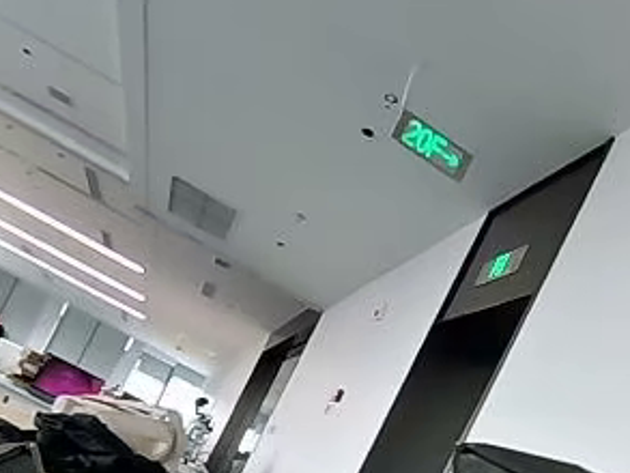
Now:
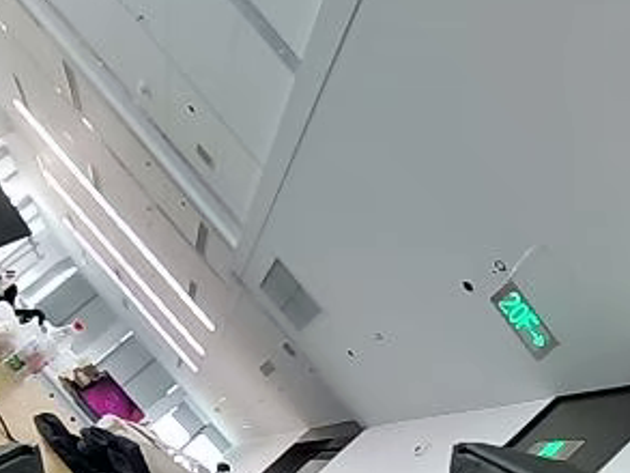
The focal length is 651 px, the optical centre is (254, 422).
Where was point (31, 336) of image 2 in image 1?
out of view
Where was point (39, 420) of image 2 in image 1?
out of view
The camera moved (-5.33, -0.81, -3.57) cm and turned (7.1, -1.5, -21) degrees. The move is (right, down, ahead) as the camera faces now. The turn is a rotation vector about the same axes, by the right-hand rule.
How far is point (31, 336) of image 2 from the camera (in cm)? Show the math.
In image 1: out of view, so can't triangulate
Estimated depth ~ 167.0 cm
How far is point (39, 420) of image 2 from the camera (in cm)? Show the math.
In image 1: out of view, so can't triangulate
Estimated depth ~ 130.1 cm
